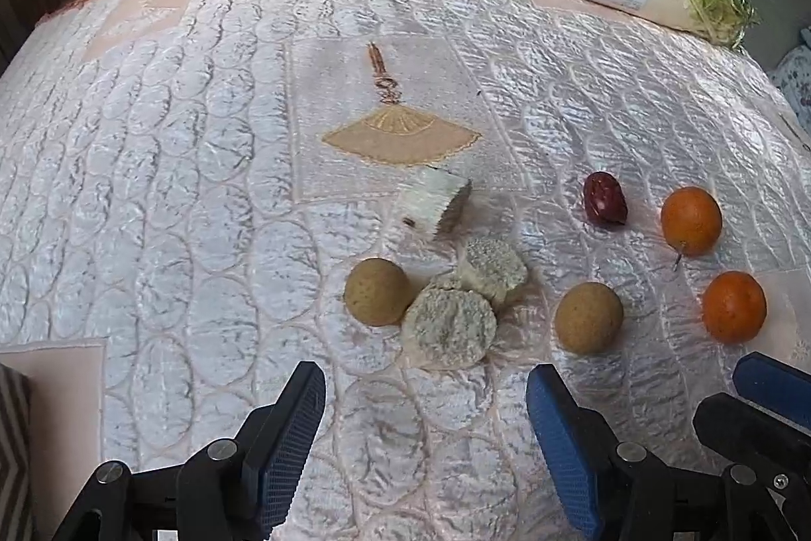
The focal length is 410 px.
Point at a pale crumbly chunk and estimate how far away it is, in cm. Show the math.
Position in the image: (449, 327)
Endpoints: (402, 325), (495, 333)
Size in the image = √((495 − 402)² + (333 − 325)²) = 93 px
Physical size ≈ 3.2 cm
Depth = focal length × physical size / size in the image = 410 × 3.2 / 93 = 14.1 cm
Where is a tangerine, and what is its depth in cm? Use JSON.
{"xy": [733, 300], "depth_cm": 14.4}
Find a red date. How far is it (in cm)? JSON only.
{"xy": [603, 199], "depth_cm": 16.9}
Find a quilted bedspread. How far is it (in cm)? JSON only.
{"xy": [148, 189], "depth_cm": 16.8}
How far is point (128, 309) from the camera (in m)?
0.141
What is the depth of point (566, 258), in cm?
17.0
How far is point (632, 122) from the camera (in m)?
0.219
